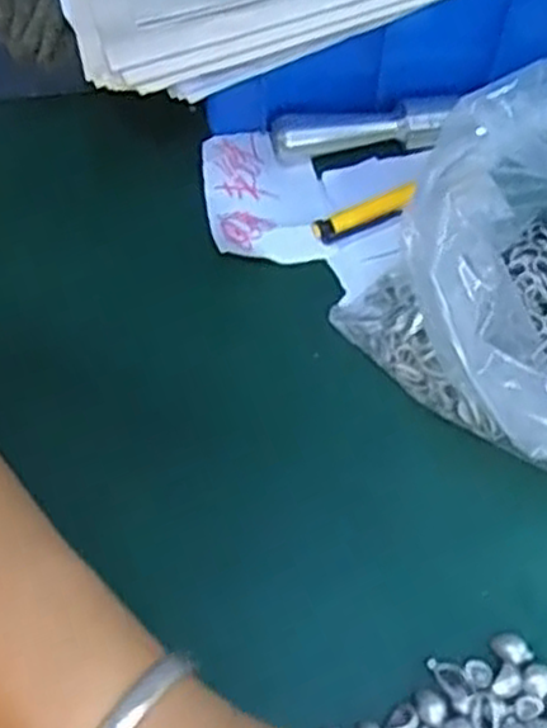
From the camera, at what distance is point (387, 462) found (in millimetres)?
366

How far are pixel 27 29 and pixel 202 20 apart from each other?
0.09 m

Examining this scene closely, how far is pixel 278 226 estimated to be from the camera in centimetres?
40.1

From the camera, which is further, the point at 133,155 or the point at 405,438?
the point at 133,155

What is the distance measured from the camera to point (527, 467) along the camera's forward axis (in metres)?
0.35

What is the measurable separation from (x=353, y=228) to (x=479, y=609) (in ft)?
0.54

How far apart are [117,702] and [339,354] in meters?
0.18

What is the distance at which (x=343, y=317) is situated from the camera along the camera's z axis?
14.88 inches

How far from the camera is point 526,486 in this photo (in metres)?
0.35

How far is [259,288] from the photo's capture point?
0.38 meters

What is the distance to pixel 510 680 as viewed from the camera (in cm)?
31.3

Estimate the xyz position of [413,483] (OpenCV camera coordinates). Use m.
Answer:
(0.055, 0.046, 0.361)

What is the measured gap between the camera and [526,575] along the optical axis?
33.4 centimetres

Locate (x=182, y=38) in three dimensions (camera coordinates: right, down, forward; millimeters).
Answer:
(-33, -119, 318)

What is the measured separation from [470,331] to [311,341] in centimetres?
9.9

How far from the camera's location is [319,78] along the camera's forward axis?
15.92 inches

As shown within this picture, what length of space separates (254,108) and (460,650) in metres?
0.25

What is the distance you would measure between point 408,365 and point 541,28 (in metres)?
0.17

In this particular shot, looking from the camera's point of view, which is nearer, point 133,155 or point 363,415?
point 363,415

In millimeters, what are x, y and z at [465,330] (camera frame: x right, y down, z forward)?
(61, -11, 288)
